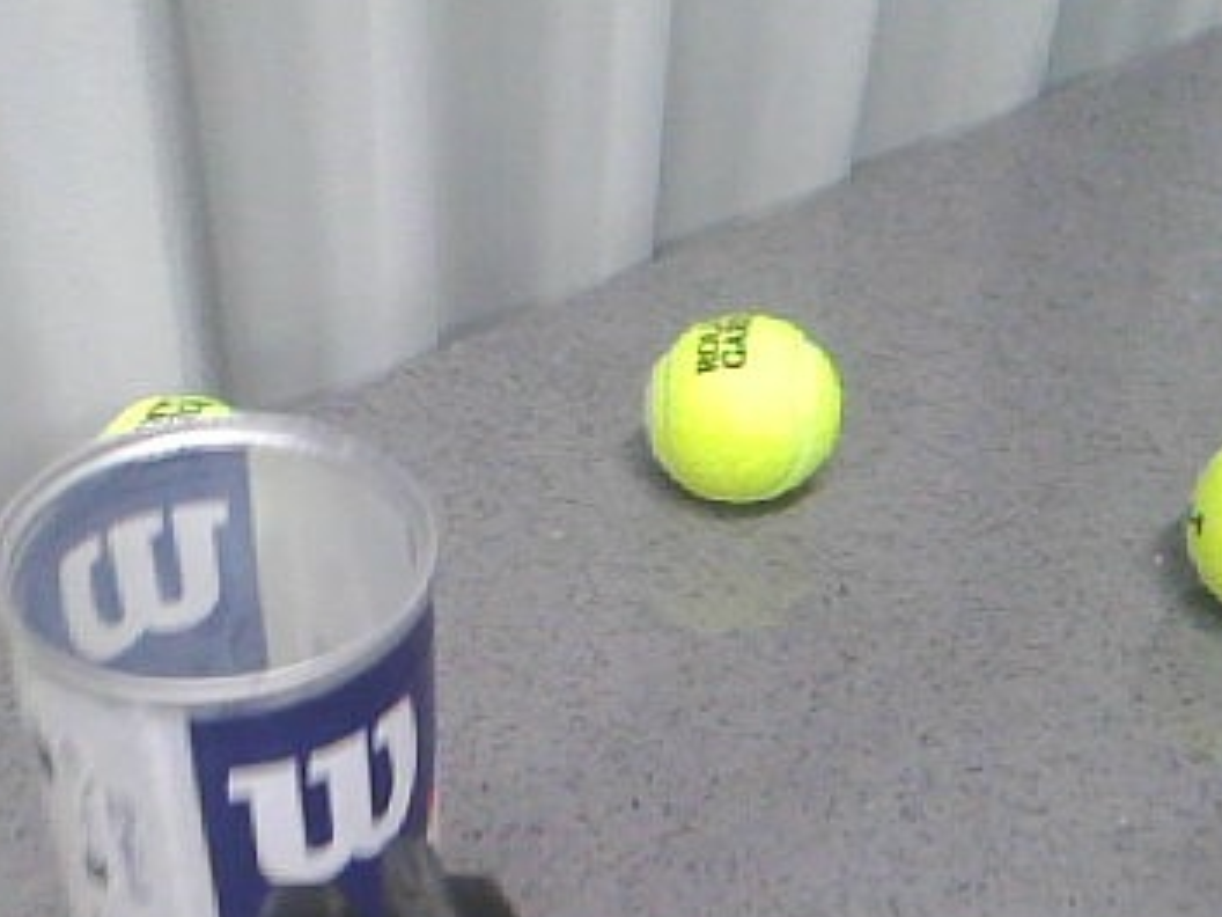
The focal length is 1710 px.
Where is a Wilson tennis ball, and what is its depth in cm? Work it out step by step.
Location: (744, 397)
Edge pixels: (647, 408), (841, 408)
Size in pixels = 841 - 647 = 194 px
Physical size ≈ 6.6 cm
Distance = focal length * physical size / size in pixels = 1710 * 6.6 / 194 = 58.2 cm
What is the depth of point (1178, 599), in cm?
56.8
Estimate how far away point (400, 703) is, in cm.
28.4
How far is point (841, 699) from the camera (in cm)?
53.9
